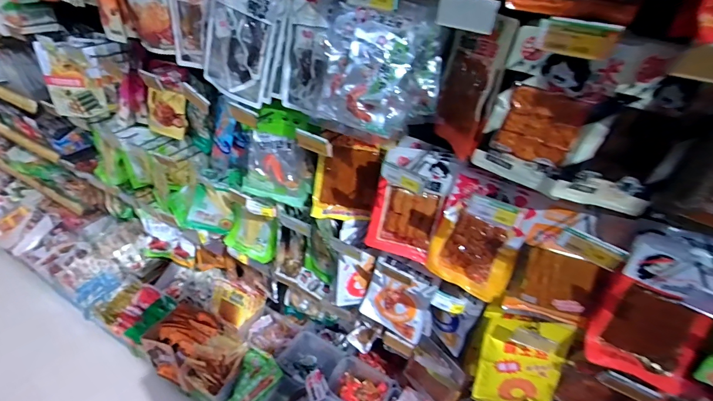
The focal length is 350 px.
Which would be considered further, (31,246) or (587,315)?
(31,246)

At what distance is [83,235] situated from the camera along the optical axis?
5.716 ft

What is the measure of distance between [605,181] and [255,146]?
774 millimetres

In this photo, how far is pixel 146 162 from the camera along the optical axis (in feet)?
4.28

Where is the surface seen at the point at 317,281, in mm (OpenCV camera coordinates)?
(-125, 260, 1133)

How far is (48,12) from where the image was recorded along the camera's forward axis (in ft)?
4.08

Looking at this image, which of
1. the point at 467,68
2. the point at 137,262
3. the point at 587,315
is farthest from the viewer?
the point at 137,262

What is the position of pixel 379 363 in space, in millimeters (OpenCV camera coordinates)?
(90, 633, 1380)

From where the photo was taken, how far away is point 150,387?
142.9cm

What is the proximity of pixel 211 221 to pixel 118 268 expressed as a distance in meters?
0.73

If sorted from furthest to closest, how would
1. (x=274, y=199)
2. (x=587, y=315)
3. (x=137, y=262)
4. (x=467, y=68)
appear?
(x=137, y=262), (x=274, y=199), (x=587, y=315), (x=467, y=68)

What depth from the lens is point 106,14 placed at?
100.2cm

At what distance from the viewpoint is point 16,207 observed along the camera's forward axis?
71.87 inches

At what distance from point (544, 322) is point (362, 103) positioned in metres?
0.60

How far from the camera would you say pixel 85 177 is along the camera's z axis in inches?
55.96

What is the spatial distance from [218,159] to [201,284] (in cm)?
71.3

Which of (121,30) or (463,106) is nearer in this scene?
(463,106)

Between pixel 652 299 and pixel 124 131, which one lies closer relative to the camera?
pixel 652 299

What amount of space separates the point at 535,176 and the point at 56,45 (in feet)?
4.50

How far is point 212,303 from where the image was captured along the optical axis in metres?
1.47

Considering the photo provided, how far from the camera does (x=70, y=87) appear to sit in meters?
1.16

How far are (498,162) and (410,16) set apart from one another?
12.21 inches

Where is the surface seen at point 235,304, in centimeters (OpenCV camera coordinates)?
(-48.2, 41.4, 141.5)
